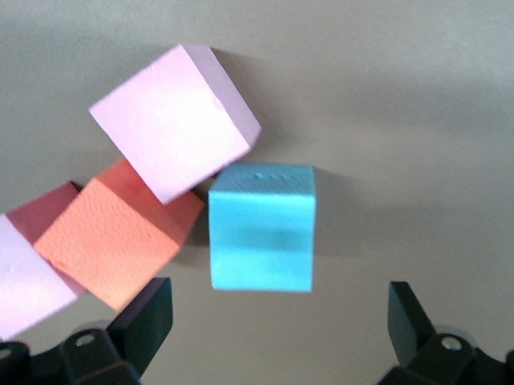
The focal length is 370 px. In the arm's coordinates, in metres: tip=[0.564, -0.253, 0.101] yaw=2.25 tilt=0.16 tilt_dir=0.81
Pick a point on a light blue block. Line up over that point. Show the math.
Light blue block: at (262, 228)
Spot straight below the gripper: (283, 248)
Offset right in the picture: about -0.011 m
Offset up in the picture: about 0.013 m
Picture right, in the arm's axes = (cos(yaw), sin(yaw)) = (cos(2.25), sin(2.25)) = (-0.628, 0.778)
Picture up, in the arm's axes = (-sin(yaw), cos(yaw)) = (-0.778, -0.628)
Move = offset right * picture right + offset up * picture up = -0.011 * (-0.628, 0.778) + 0.013 * (-0.778, -0.628) = (-0.003, -0.017) m
Goal = tip + move = (0.564, -0.253) + (-0.003, -0.017) = (0.561, -0.270) m
Distance to move = sqrt((-0.003)^2 + (-0.017)^2) = 0.017 m
Lined up to begin with (within 0.02 m)? 0.017 < 0.02, so yes
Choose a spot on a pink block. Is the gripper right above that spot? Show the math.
Pink block: at (174, 121)
Spot straight below the gripper: (283, 248)
Offset right in the picture: about -0.054 m
Offset up in the picture: about 0.075 m
Picture right, in the arm's axes = (cos(yaw), sin(yaw)) = (cos(2.25), sin(2.25)) = (-0.628, 0.778)
Picture up, in the arm's axes = (-sin(yaw), cos(yaw)) = (-0.778, -0.628)
Move = offset right * picture right + offset up * picture up = -0.054 * (-0.628, 0.778) + 0.075 * (-0.778, -0.628) = (-0.024, -0.089) m
Goal = tip + move = (0.564, -0.253) + (-0.024, -0.089) = (0.540, -0.342) m
Distance to move = sqrt((-0.024)^2 + (-0.089)^2) = 0.092 m
Lined up (within 0.02 m)? 0.092 >= 0.02, so no
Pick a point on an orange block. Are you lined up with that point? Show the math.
Orange block: at (114, 231)
Spot straight below the gripper: (283, 248)
Offset right in the picture: about -0.094 m
Offset up in the picture: about 0.014 m
Picture right, in the arm's axes = (cos(yaw), sin(yaw)) = (cos(2.25), sin(2.25)) = (-0.628, 0.778)
Picture up, in the arm's axes = (-sin(yaw), cos(yaw)) = (-0.778, -0.628)
Move = offset right * picture right + offset up * picture up = -0.094 * (-0.628, 0.778) + 0.014 * (-0.778, -0.628) = (0.048, -0.082) m
Goal = tip + move = (0.564, -0.253) + (0.048, -0.082) = (0.612, -0.335) m
Distance to move = sqrt(0.048^2 + (-0.082)^2) = 0.095 m
Lined up (within 0.02 m)? 0.095 >= 0.02, so no
